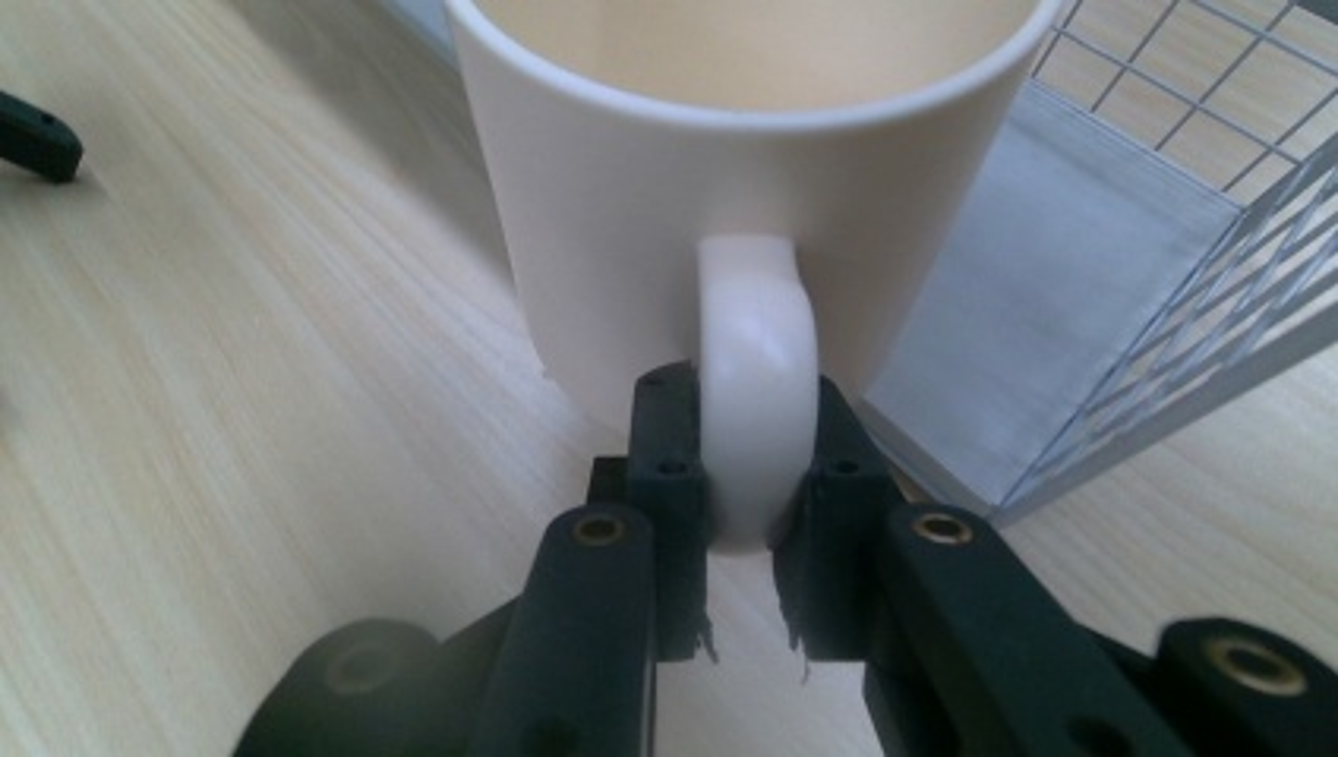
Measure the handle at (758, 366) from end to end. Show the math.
True size ≈ 3.7 cm
Edges: (758, 238), (758, 544)
Size in the image = 544 - 238 = 306 px
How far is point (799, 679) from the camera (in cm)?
17.0
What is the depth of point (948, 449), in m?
0.185
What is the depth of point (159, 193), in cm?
23.3
